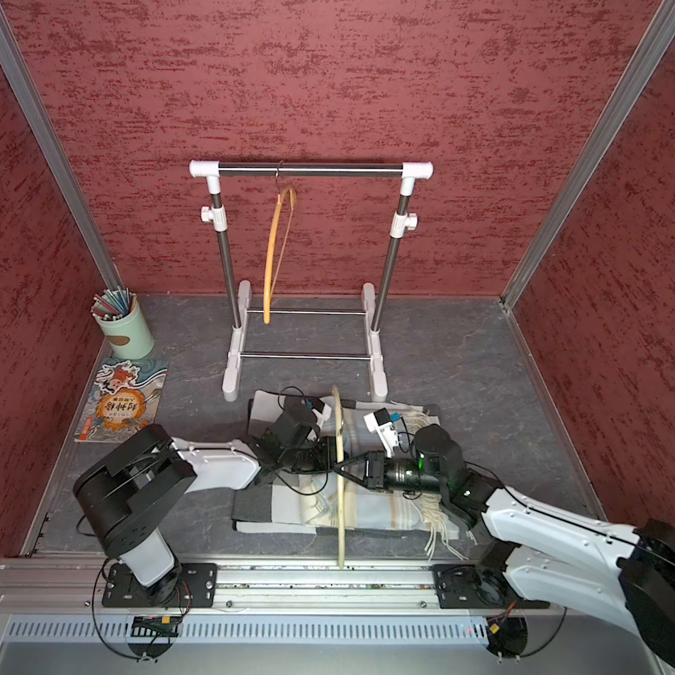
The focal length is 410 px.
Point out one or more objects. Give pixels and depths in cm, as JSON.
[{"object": "colourful illustrated book", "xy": [120, 389], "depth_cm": 101.7}, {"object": "green cup with pencils", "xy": [117, 310], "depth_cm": 103.9}]
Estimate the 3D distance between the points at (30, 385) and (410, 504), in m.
0.827
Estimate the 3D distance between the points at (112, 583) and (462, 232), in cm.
112.5
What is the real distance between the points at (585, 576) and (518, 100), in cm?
85.9
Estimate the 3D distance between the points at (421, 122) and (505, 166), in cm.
24.2
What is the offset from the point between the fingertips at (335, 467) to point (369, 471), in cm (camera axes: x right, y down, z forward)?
5.6, -0.9, -5.2
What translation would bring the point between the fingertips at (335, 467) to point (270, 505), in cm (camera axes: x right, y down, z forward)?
-12.8, 10.3, 6.9
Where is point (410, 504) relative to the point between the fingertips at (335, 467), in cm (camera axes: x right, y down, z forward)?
15.6, 9.3, 5.2
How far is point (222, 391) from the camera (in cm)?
98.1
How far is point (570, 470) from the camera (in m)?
0.930
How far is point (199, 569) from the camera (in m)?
0.766
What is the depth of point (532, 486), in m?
0.880
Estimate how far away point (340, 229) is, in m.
1.084
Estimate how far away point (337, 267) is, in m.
1.193
